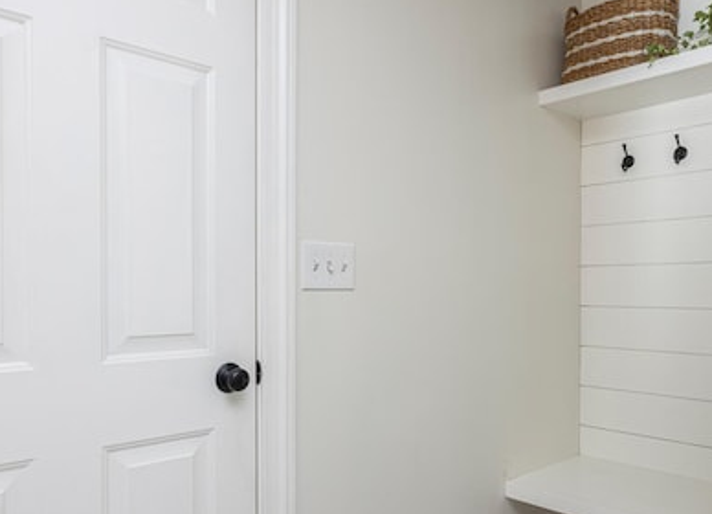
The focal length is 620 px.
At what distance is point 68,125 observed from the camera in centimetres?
120

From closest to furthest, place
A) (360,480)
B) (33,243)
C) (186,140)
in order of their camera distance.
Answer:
(33,243) < (186,140) < (360,480)

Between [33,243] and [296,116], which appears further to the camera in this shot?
[296,116]

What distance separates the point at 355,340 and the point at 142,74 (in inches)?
31.7

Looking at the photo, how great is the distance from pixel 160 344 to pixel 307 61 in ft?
2.53

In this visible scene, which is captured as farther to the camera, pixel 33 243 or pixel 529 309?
pixel 529 309

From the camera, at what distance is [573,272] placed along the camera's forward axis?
7.97 ft

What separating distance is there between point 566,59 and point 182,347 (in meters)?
1.78

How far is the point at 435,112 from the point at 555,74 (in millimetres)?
752

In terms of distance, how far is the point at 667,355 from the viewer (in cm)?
221

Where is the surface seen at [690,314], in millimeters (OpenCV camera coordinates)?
(1194, 209, 2155)

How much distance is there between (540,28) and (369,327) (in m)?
1.38

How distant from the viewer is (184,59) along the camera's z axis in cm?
136

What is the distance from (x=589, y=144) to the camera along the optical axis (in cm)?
249

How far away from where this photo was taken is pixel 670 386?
2.19 m

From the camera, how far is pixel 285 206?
1472mm

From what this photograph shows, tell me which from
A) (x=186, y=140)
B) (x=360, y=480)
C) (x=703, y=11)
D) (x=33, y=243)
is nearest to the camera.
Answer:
(x=33, y=243)

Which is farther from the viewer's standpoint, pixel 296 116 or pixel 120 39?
pixel 296 116

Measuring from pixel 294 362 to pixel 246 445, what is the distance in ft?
0.73

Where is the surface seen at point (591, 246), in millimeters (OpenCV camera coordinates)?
(940, -36, 2443)

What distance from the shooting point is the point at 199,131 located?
4.53ft

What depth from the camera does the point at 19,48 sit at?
3.78 ft

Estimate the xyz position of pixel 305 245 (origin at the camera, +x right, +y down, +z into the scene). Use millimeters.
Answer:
(-123, -26, 1524)
